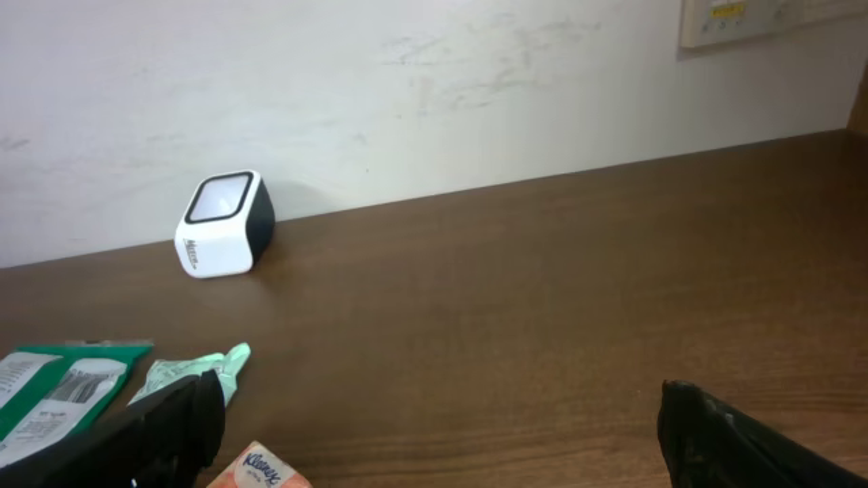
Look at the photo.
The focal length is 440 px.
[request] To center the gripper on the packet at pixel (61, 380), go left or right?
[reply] left
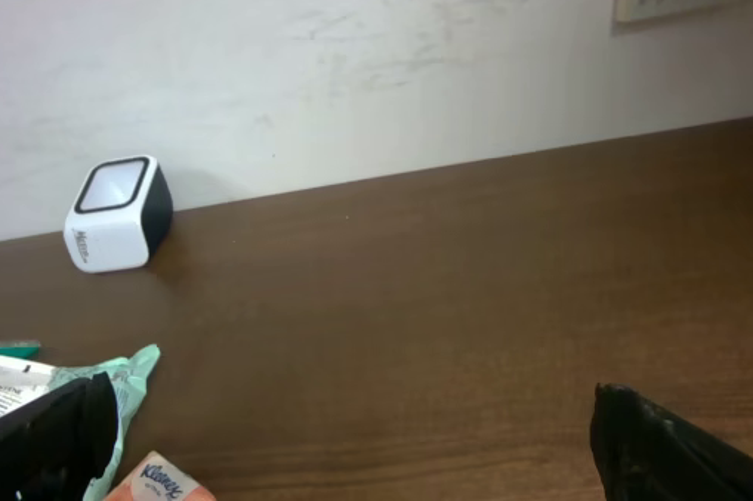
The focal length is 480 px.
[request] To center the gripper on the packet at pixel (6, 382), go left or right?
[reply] left
